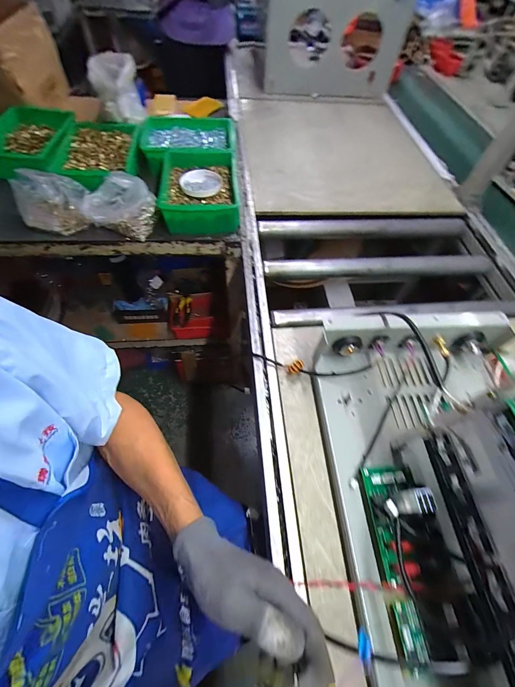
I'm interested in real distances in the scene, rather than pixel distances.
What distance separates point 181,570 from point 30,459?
0.303 m

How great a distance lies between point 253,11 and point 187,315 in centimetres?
132.2

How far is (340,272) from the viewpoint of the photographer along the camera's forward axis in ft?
2.345

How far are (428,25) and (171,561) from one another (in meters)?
2.408

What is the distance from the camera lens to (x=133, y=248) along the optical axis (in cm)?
65.9

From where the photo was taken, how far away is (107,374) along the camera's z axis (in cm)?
39.3

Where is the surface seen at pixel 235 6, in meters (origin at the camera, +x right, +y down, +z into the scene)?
(-0.084, -1.287, 1.120)

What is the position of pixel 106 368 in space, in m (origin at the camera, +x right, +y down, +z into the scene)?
(-0.202, 0.033, 0.392)

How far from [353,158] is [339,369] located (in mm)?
813

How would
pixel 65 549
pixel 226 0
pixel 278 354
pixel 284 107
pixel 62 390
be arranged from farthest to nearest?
pixel 226 0
pixel 284 107
pixel 278 354
pixel 65 549
pixel 62 390

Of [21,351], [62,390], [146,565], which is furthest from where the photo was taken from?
[146,565]

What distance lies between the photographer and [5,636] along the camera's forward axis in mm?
236

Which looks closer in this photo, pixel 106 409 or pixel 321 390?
pixel 106 409

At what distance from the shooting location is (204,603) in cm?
25.8

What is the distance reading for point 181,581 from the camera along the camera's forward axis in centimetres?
42.3

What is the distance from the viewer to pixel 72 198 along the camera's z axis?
2.080 feet

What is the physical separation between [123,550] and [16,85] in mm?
1079

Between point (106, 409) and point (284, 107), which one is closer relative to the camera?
point (106, 409)

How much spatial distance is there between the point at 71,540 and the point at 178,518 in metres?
0.127

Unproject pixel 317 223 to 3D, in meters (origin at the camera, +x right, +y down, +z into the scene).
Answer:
(0.159, -0.320, 0.781)

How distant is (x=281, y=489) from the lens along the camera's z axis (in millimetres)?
439

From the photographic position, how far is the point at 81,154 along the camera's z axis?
2.336 feet

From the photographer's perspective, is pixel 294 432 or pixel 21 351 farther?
pixel 294 432
